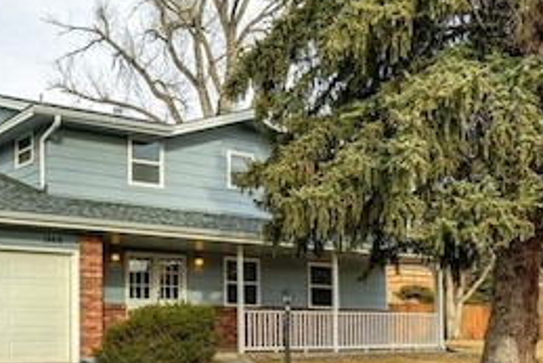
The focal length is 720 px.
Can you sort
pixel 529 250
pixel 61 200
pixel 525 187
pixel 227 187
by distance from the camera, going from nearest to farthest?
pixel 525 187 → pixel 529 250 → pixel 61 200 → pixel 227 187

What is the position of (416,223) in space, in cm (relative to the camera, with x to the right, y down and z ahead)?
(178, 57, 962)

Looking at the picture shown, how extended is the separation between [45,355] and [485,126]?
8085 mm

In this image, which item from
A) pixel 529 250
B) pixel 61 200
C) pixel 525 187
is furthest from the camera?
pixel 61 200

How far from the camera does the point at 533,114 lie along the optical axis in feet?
30.1

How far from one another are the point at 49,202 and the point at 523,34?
8239 millimetres

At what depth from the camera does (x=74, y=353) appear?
41.2ft

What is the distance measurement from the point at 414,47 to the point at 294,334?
7.78m

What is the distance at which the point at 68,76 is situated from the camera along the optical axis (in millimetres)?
29071

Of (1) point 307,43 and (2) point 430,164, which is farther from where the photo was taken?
(1) point 307,43

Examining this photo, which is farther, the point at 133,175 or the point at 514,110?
the point at 133,175

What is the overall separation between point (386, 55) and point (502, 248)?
311 centimetres

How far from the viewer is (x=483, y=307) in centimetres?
2966

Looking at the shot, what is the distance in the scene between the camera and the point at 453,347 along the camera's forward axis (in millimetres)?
21079

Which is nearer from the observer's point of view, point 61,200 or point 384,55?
point 384,55

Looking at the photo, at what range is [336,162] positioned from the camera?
967cm

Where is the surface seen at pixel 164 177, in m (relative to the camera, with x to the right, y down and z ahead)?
(-2.48, -0.09, 16.43)

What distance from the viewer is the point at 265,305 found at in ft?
58.3

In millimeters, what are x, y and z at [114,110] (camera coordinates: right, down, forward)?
(-6363, -2864, 28686)

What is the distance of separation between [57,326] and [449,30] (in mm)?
8018

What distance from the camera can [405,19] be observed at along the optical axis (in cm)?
985

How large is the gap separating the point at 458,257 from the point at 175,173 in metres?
7.66

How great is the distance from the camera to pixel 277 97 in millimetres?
11554
